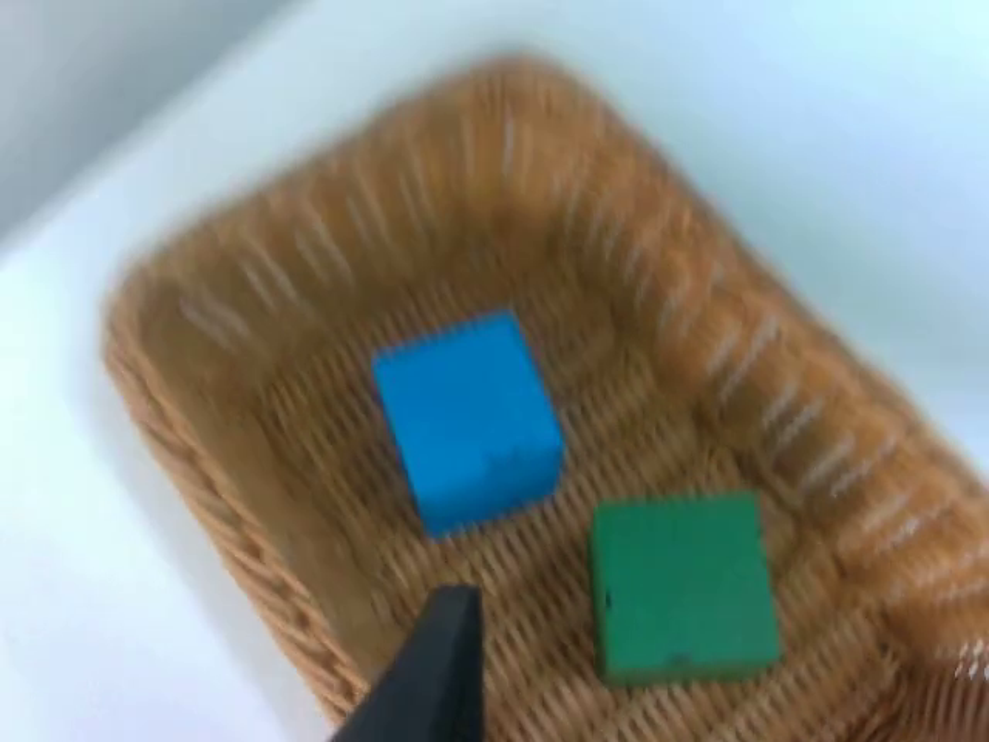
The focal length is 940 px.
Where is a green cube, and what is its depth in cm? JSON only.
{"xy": [685, 611], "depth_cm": 28.1}
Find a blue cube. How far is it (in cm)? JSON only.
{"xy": [469, 410], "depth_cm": 30.5}
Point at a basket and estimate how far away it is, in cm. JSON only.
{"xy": [496, 192], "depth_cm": 38.0}
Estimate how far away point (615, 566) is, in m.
0.287
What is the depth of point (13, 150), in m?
0.407
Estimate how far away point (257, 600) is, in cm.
28.3
